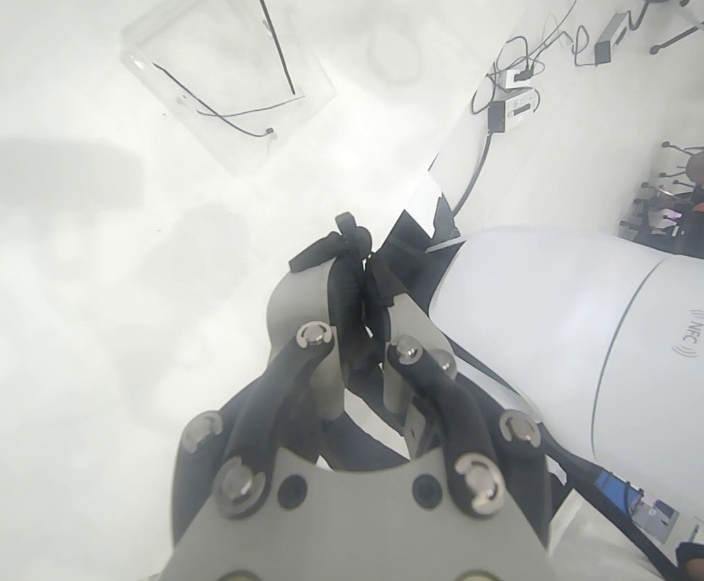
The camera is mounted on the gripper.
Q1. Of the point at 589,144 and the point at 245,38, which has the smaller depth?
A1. the point at 245,38

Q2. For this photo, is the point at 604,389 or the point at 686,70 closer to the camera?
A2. the point at 604,389

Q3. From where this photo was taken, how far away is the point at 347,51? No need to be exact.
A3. roughly 260 mm

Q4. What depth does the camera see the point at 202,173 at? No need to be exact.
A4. roughly 237 mm

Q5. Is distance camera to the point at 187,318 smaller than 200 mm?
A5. no

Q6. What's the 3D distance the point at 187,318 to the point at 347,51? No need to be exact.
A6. roughly 267 mm

